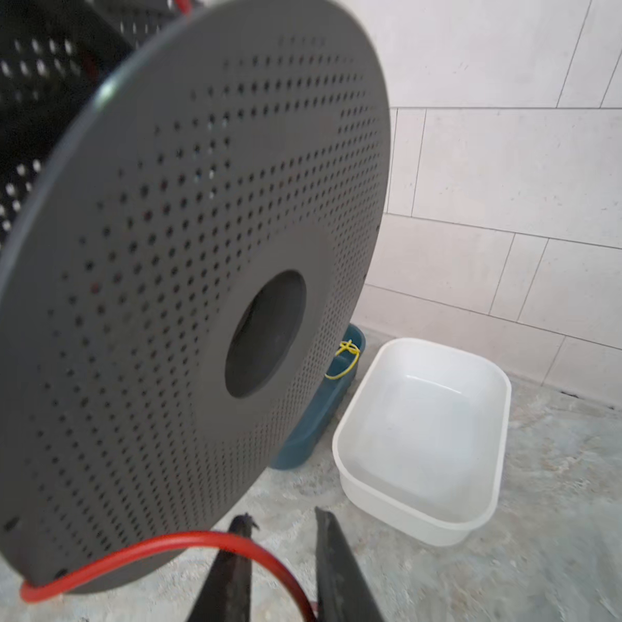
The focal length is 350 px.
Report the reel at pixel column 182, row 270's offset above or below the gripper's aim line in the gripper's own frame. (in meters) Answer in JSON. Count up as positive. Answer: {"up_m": 0.063}
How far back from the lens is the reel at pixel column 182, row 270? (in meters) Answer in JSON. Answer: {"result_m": 0.083}
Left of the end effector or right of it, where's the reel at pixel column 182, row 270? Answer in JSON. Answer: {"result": "left"}
